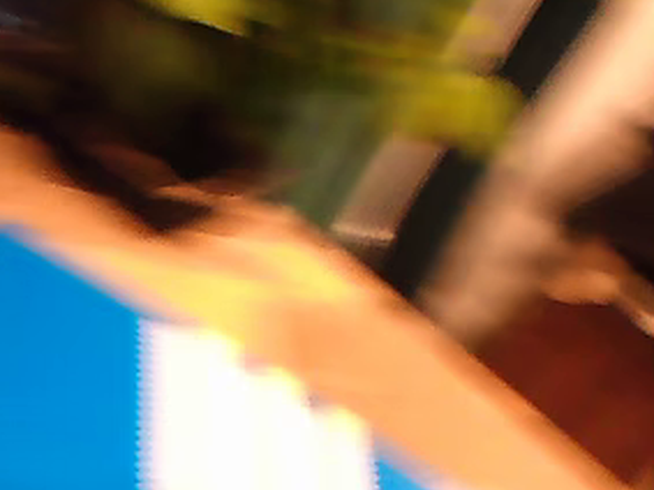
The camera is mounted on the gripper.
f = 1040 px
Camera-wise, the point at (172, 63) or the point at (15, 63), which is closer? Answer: the point at (15, 63)
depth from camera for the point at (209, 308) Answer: 608 millimetres
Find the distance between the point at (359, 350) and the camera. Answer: 661 millimetres
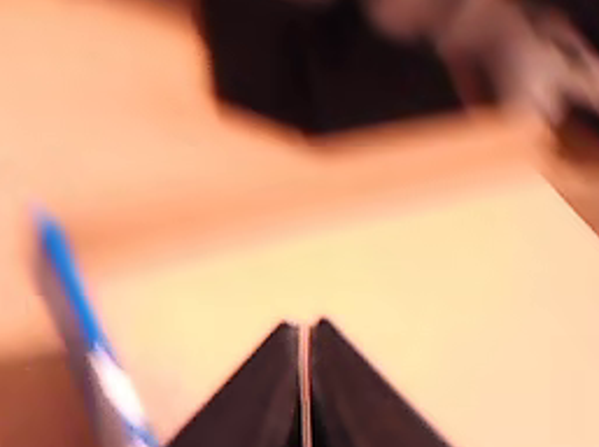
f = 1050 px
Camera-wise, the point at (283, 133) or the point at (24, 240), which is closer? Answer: the point at (24, 240)
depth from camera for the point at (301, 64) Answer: 610 millimetres
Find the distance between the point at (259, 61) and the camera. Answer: 590 millimetres
